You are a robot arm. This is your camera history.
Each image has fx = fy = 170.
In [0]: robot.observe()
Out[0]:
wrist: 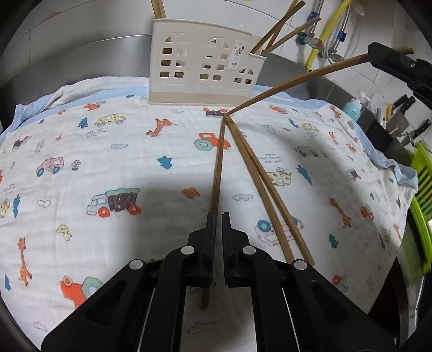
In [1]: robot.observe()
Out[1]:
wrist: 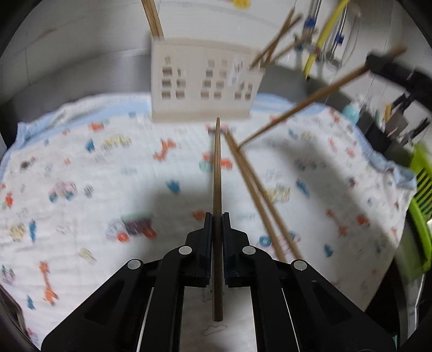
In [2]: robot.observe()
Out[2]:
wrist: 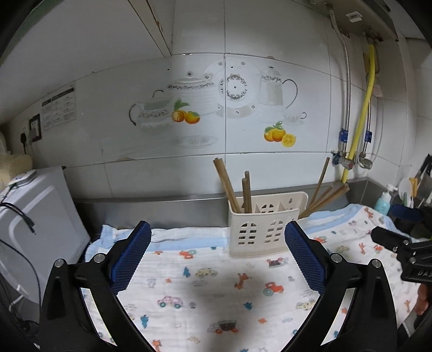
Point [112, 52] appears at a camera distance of 200 mm.
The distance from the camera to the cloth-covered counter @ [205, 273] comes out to 329 mm.
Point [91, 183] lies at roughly 387 mm from the camera.
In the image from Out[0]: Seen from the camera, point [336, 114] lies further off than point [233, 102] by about 143 mm.
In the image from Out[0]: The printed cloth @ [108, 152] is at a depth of 159 mm.
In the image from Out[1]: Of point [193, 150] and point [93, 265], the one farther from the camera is point [193, 150].
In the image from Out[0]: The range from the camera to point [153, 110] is 229 mm.
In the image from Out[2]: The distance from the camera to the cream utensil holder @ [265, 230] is 337 mm.
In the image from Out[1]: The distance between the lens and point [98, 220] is 138 mm.
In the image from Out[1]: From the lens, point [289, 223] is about 181 mm away.
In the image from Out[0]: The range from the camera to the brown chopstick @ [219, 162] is 185 mm.
